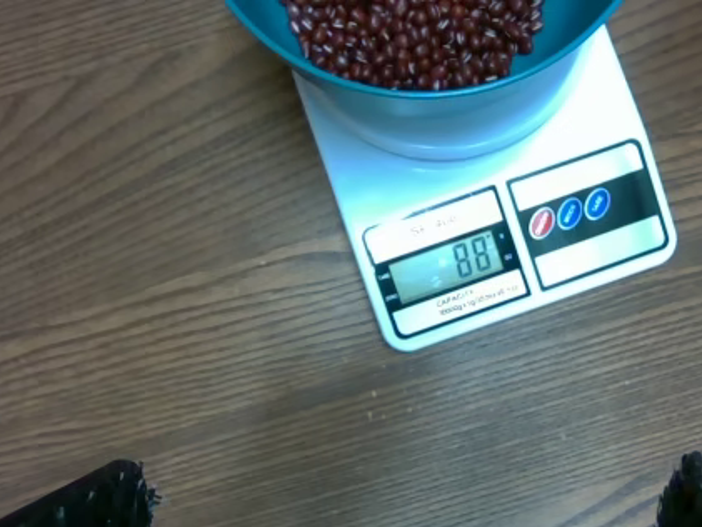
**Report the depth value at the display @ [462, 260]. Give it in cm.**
Around 26.1 cm.

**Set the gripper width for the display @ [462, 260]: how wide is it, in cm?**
Around 2.0 cm.

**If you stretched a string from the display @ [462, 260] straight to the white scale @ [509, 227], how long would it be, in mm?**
Around 28 mm.

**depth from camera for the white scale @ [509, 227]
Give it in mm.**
Around 261 mm.

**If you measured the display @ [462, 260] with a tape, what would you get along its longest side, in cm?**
Around 5.1 cm.

